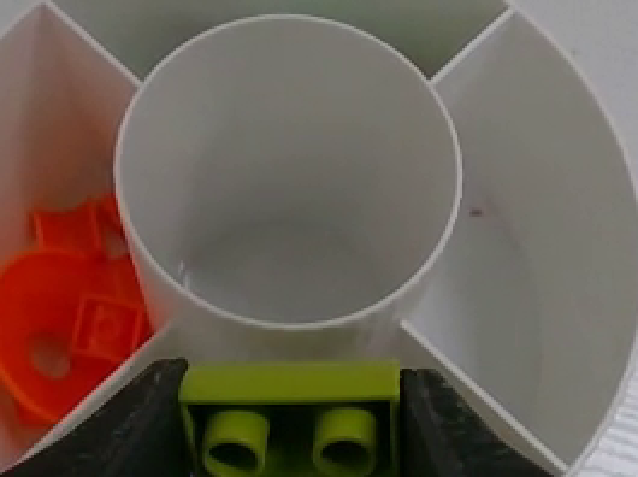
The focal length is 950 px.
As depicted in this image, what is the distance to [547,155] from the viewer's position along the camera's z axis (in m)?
0.225

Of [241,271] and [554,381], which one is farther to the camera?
[241,271]

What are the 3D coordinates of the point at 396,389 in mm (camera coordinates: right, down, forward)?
(11, 21, 132)

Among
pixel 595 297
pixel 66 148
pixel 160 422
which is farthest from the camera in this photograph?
pixel 66 148

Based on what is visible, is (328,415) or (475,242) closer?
(328,415)

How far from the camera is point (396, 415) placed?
0.436ft

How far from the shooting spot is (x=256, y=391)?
0.134 metres

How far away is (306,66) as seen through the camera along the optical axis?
18.4 cm

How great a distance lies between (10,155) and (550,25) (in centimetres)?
19.2

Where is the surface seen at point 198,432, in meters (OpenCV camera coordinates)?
(-0.018, 0.029, 0.140)

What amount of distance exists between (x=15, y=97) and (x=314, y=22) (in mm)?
74

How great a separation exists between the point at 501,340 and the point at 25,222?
0.133 meters

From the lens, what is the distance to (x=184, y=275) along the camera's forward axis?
25.9cm

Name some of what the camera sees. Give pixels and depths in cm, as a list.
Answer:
- bowl (593, 251): 21.1 cm

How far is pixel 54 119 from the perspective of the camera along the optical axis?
22.3 cm

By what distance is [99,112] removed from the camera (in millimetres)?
219

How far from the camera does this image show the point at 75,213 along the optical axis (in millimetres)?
250

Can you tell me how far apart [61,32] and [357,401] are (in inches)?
4.53
